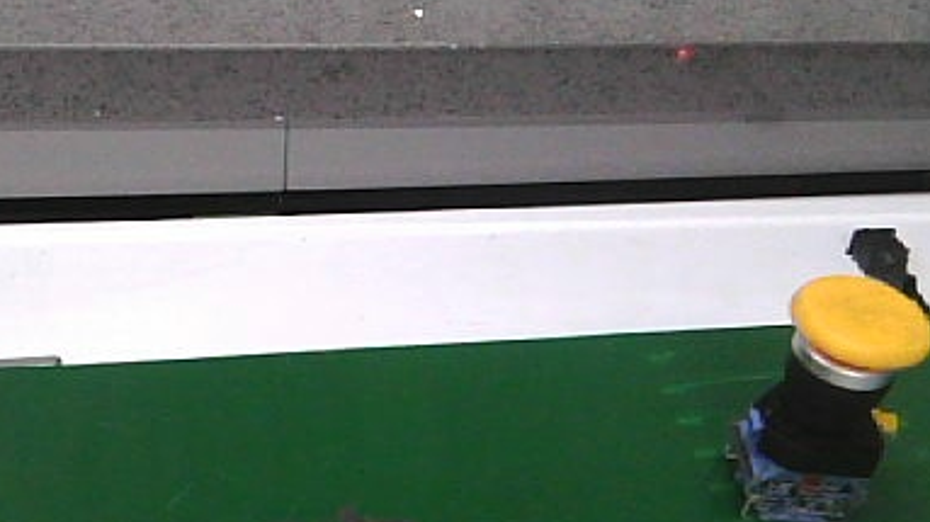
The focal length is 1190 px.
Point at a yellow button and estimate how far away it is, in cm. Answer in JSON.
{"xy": [855, 321], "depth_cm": 33.7}
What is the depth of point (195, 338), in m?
0.53
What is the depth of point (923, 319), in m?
0.34
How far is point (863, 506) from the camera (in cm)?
37.8
